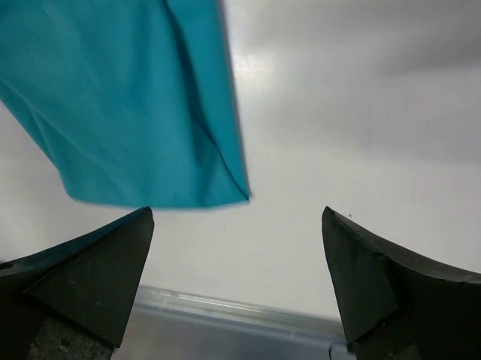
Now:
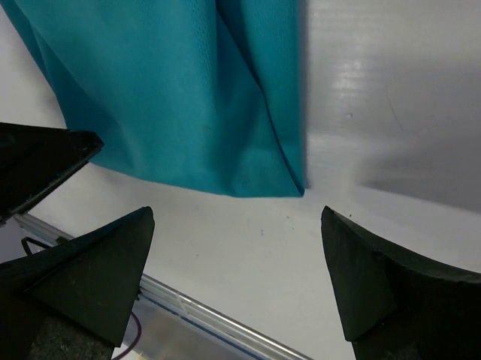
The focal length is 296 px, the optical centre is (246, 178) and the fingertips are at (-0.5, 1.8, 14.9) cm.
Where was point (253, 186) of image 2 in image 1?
[217, 199]
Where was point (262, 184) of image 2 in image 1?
[223, 197]
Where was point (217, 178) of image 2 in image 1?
[195, 197]
